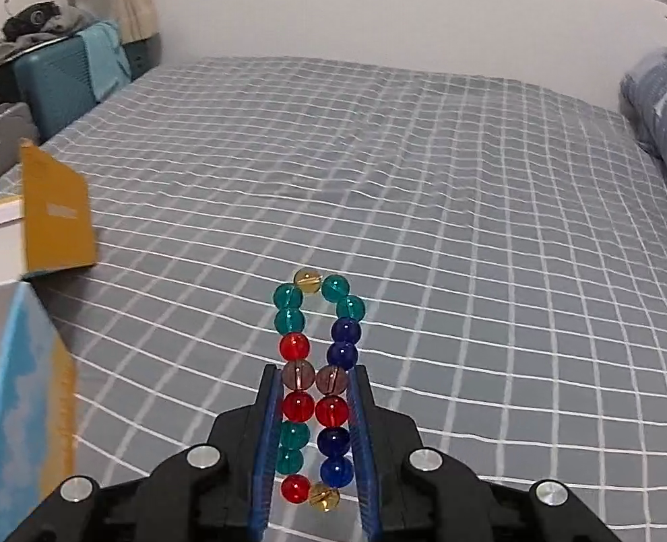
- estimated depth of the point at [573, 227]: 57.0 cm
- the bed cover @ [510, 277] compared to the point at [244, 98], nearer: the bed cover @ [510, 277]
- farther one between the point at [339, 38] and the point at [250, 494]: the point at [339, 38]
